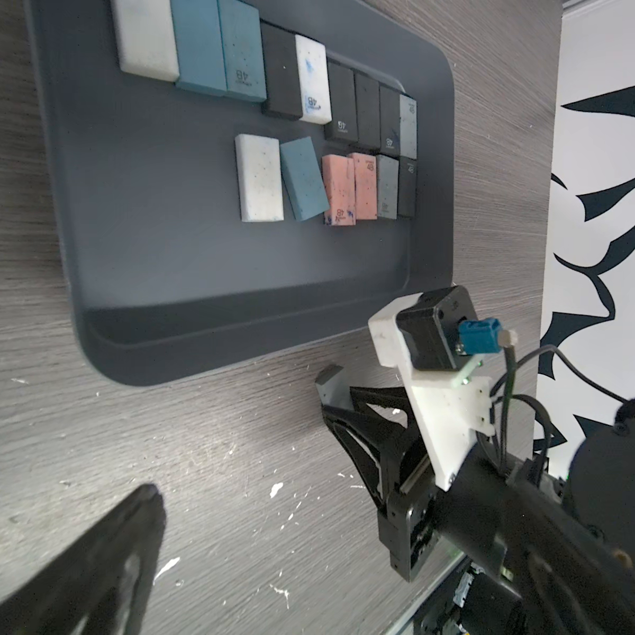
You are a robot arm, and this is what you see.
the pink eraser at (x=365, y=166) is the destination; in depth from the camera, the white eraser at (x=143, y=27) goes farther
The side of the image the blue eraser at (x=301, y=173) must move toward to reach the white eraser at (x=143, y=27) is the left.
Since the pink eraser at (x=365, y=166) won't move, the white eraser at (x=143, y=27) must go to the right in the image to meet it.
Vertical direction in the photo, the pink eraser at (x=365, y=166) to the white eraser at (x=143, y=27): up.
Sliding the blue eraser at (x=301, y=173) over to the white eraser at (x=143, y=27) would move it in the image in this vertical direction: up.
